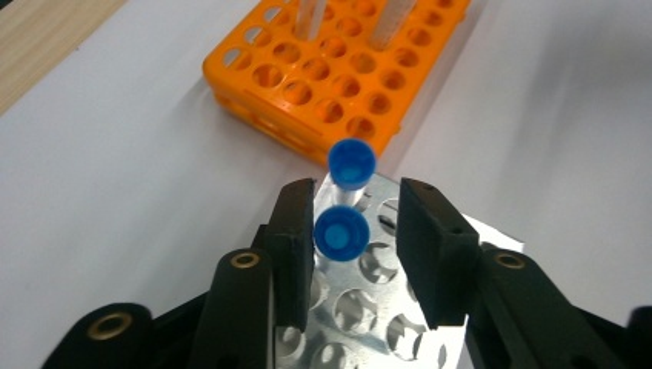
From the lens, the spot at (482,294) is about 6.8 centimeters away.
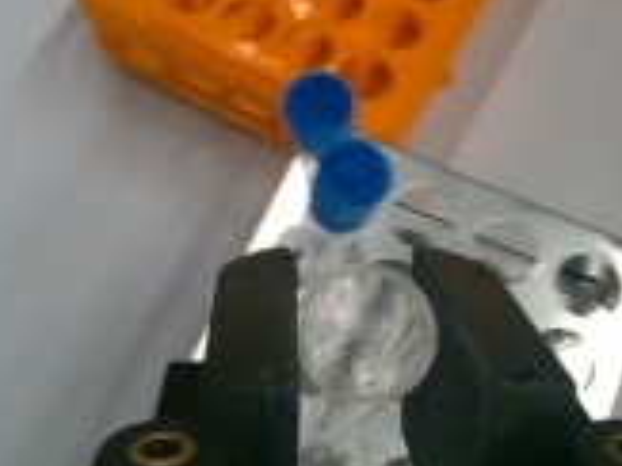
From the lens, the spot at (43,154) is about 31.0 centimeters away.
